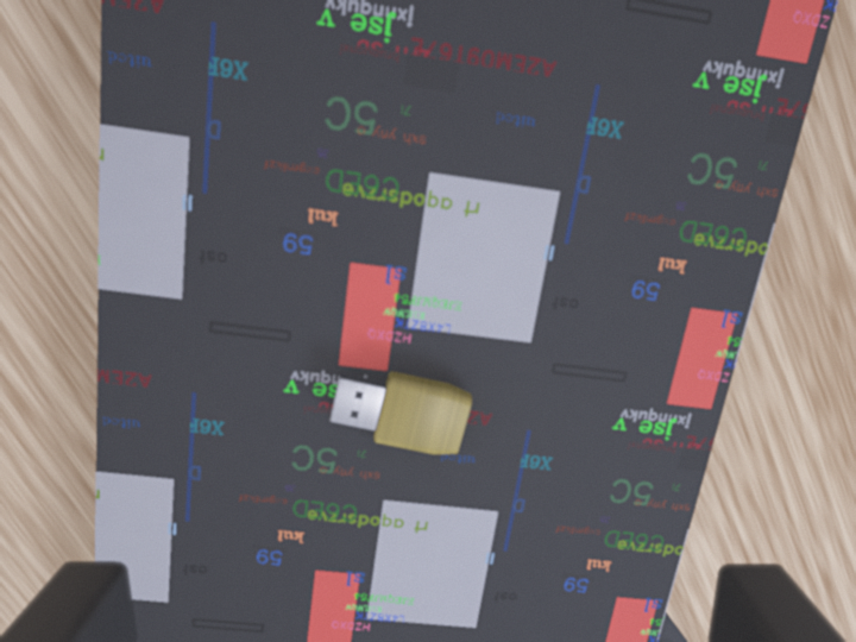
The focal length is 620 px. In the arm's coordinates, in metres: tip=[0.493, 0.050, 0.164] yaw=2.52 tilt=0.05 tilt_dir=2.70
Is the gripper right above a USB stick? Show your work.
USB stick: pixel (404, 410)
Where the gripper would land: (411, 419)
Error right in the picture ≈ -0.002 m
Error up in the picture ≈ 0.002 m
Picture right, in the arm's axes = (cos(yaw), sin(yaw)) = (cos(2.52), sin(2.52)) = (-0.813, 0.582)
Picture up, in the arm's axes = (-sin(yaw), cos(yaw)) = (-0.582, -0.813)
Move = error right * picture right + error up * picture up = -0.002 * (-0.813, 0.582) + 0.002 * (-0.582, -0.813) = (0.000, -0.003) m
Target = tip + move = (0.493, 0.050) + (0.000, -0.003) = (0.493, 0.047) m
Distance to move = sqrt(0.000^2 + (-0.003)^2) = 0.003 m
Lined up (within 0.02 m)? 0.003 < 0.02, so yes
